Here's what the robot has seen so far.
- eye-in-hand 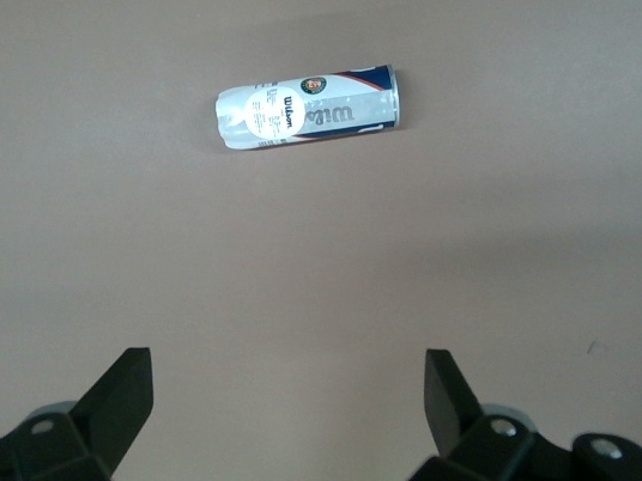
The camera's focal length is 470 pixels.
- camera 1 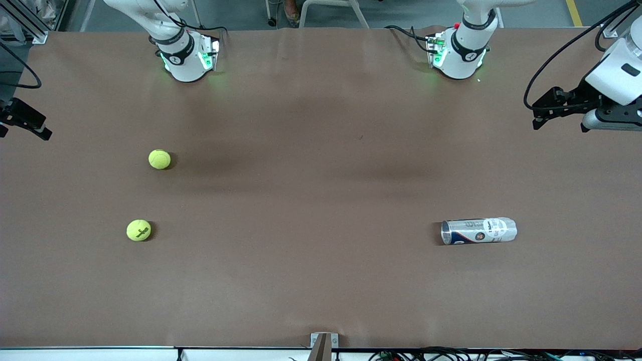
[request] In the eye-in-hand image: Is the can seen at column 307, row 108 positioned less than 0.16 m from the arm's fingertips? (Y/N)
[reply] N.
